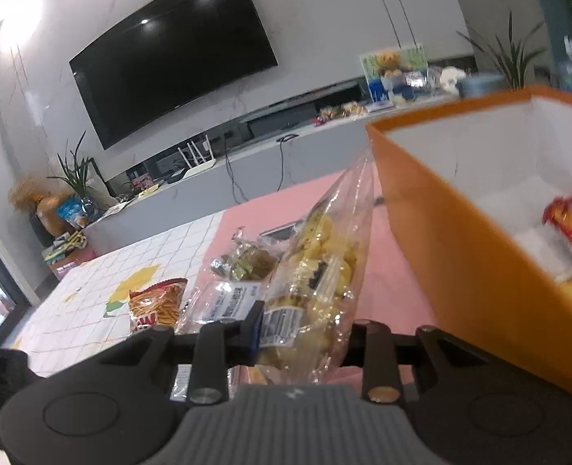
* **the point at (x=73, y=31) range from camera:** 1.31 m
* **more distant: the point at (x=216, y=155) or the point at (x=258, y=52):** the point at (x=216, y=155)
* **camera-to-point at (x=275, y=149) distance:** 1.47 m
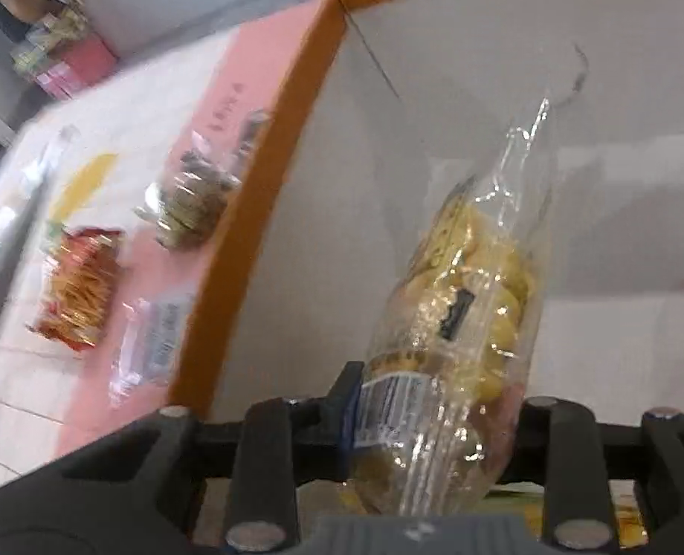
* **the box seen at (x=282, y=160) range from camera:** 0.18 m
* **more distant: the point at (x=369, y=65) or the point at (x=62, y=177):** the point at (x=62, y=177)
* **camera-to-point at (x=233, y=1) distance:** 1.65 m
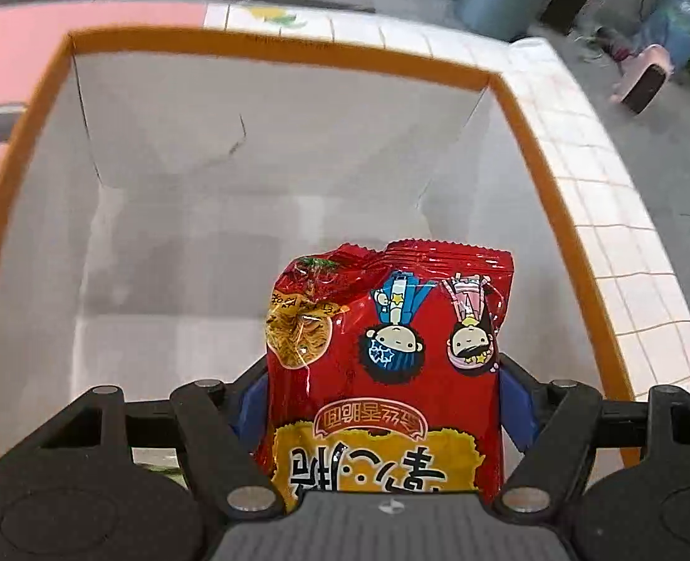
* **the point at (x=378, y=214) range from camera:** 0.28 m
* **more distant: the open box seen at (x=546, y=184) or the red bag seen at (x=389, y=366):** the open box
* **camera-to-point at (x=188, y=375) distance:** 0.21 m
